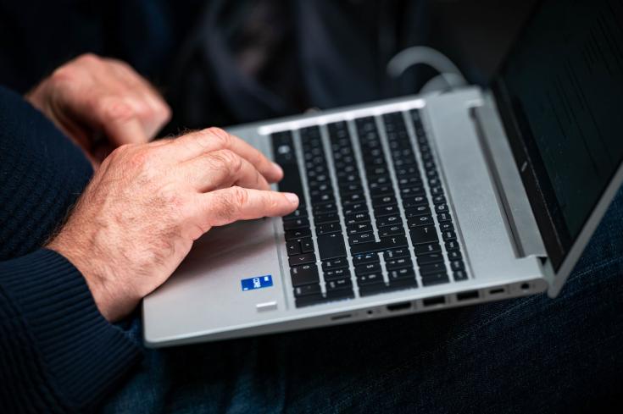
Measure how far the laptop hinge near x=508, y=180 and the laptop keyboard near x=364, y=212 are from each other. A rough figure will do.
Around 9 centimetres, point to point.

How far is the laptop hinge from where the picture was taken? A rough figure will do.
Approximately 62 centimetres.

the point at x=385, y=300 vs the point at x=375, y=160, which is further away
The point at x=375, y=160, it's more distant.

